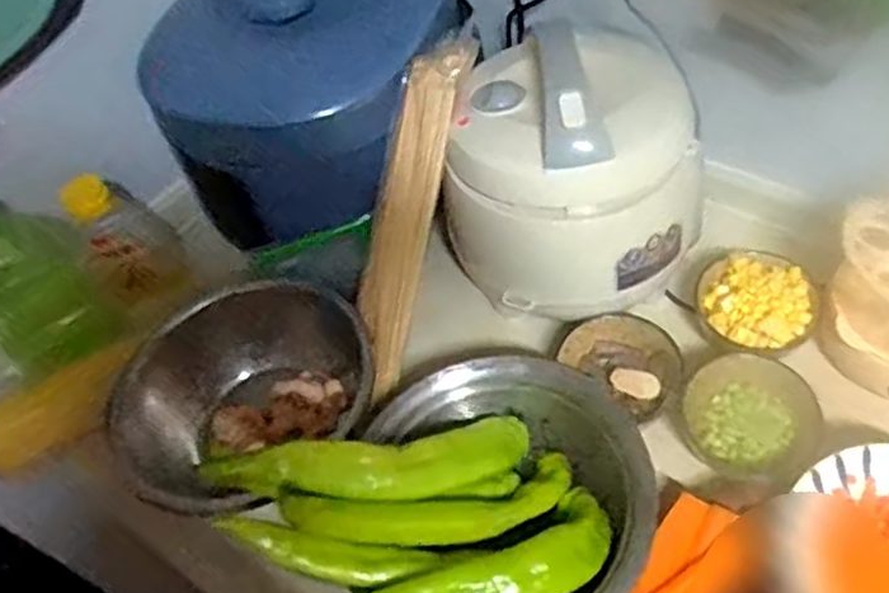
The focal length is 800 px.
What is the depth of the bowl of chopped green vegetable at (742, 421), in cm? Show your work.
Endpoints: (680, 420), (823, 420)
Real size ≈ 12.1 cm
Apparent size = 823 - 680 = 143 px
Depth = focal length × real size / apparent size = 800 × 12.1 / 143 = 67.7 cm
